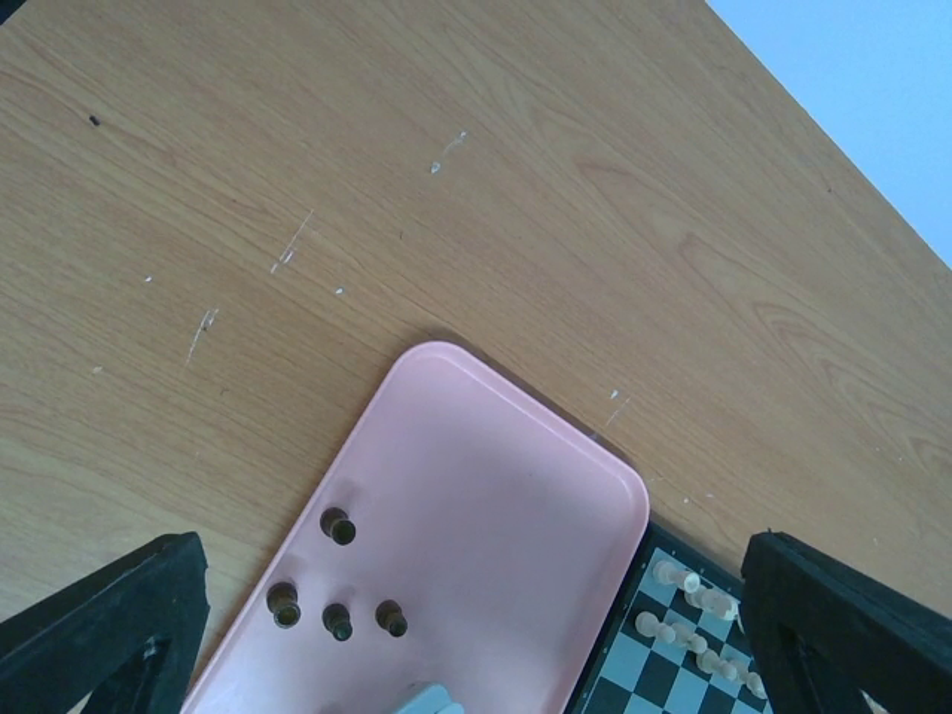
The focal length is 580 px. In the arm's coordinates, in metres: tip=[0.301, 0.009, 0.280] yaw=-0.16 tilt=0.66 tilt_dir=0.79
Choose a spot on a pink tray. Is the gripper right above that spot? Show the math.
Pink tray: at (500, 524)
Going straight down, the gripper lands at: (287, 457)
Gap right in the picture ≈ 0.136 m
Gap up in the picture ≈ -0.048 m
Picture right, in the arm's axes = (cos(yaw), sin(yaw)) = (cos(-0.16), sin(-0.16)) = (0.987, -0.159)
Picture up, in the arm's axes = (-sin(yaw), cos(yaw)) = (0.159, 0.987)
Move = gap right × picture right + gap up × picture up = 0.136 × (0.987, -0.159) + (-0.048) × (0.159, 0.987) = (0.127, -0.069) m
New position = tip + move = (0.301, 0.009) + (0.127, -0.069) = (0.428, -0.060) m
Length of the move = √(0.127² + (-0.069)²) = 0.145 m
Lined up (within 0.02 m)? 0.145 ≥ 0.02, so no
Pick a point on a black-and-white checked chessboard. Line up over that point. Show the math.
Black-and-white checked chessboard: at (635, 676)
Going straight down, the gripper lands at: (287, 457)
Gap right in the picture ≈ 0.237 m
Gap up in the picture ≈ -0.159 m
Picture right, in the arm's axes = (cos(yaw), sin(yaw)) = (cos(-0.16), sin(-0.16)) = (0.987, -0.159)
Picture up, in the arm's axes = (-sin(yaw), cos(yaw)) = (0.159, 0.987)
Move = gap right × picture right + gap up × picture up = 0.237 × (0.987, -0.159) + (-0.159) × (0.159, 0.987) = (0.209, -0.195) m
New position = tip + move = (0.301, 0.009) + (0.209, -0.195) = (0.510, -0.186) m
Length of the move = √(0.209² + (-0.195)²) = 0.286 m
Lined up to begin with (within 0.02 m)? 0.286 ≥ 0.02, so no
